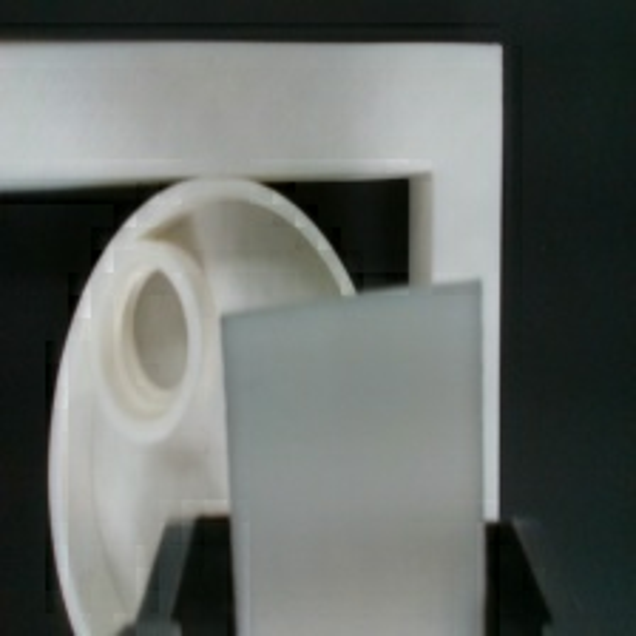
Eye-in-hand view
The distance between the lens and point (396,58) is 0.125 metres.
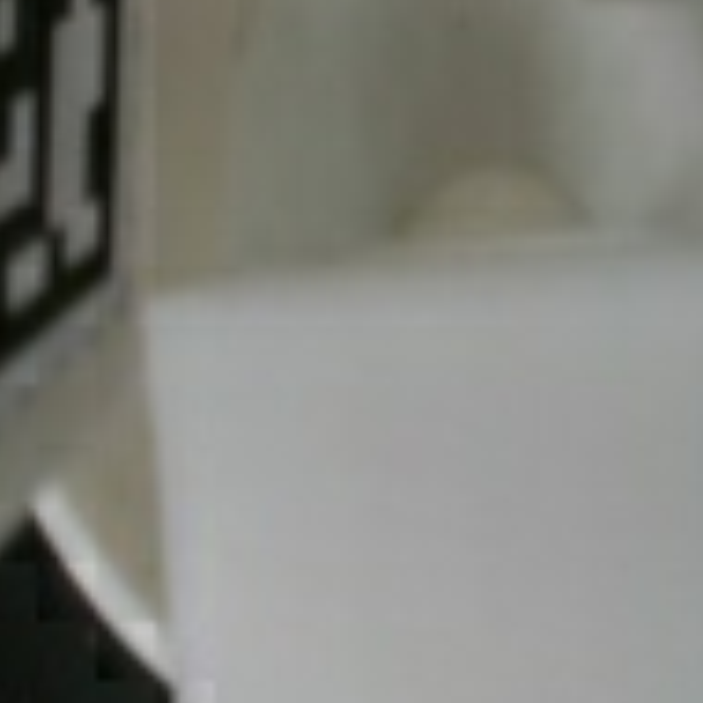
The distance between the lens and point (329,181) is 0.146 metres.
